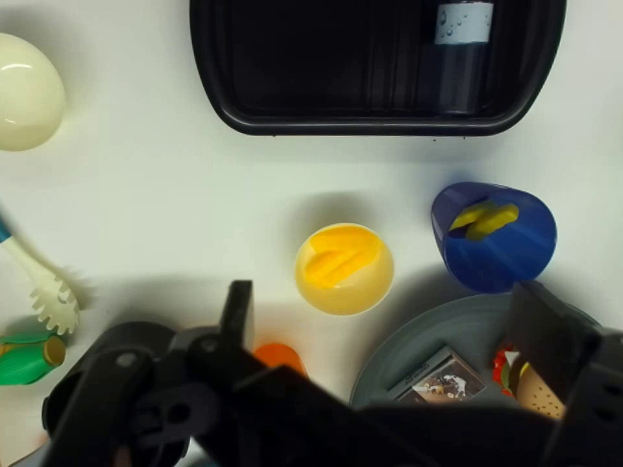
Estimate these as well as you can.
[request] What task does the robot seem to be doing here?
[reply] It seems to be picking up or sorting toy kitchen items on a table.
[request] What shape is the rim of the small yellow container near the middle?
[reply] Round
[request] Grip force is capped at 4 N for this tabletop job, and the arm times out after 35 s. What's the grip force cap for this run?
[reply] 4 N
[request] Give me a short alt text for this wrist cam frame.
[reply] Gripper above a white table with assorted kitchen items
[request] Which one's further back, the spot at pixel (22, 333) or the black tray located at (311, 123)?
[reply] the spot at pixel (22, 333)
